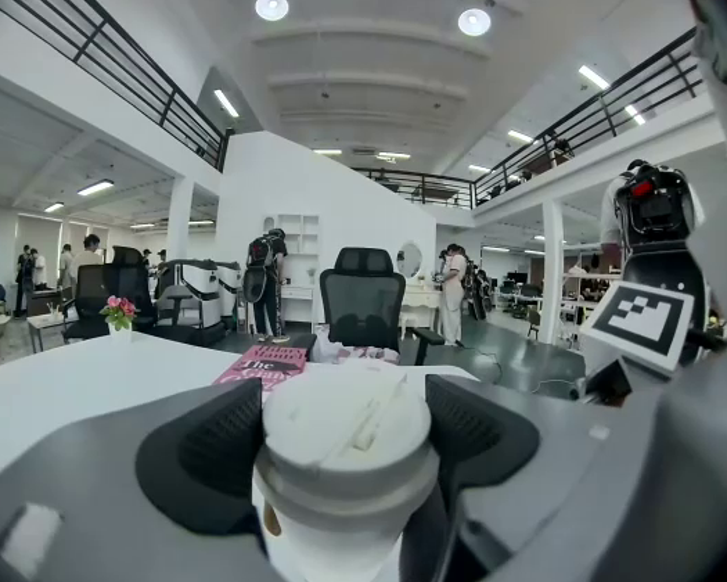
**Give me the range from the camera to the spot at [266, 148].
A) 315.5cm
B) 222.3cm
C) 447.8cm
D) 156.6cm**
A)

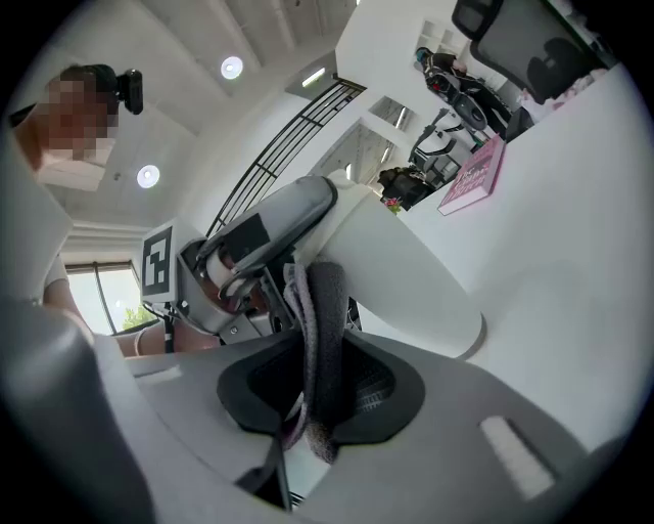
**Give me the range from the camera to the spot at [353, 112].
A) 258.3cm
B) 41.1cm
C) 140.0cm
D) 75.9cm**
A)

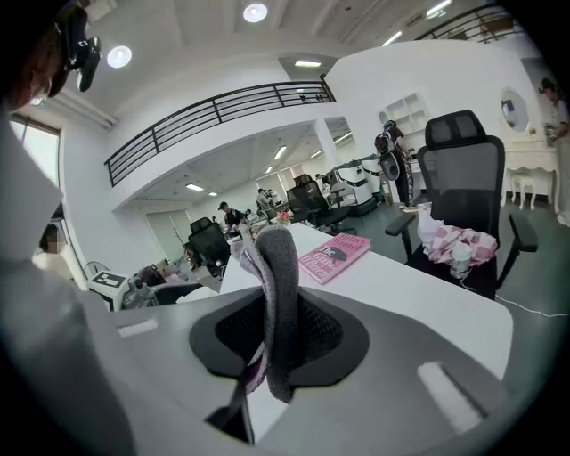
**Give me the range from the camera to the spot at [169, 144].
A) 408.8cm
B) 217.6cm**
B)

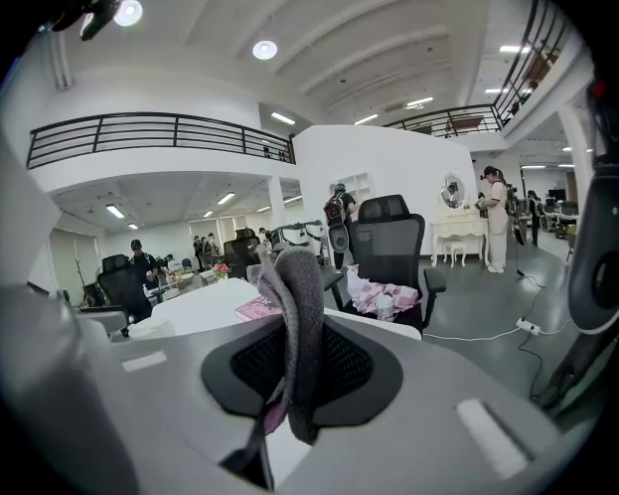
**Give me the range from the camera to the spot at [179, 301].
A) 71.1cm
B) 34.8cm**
A)

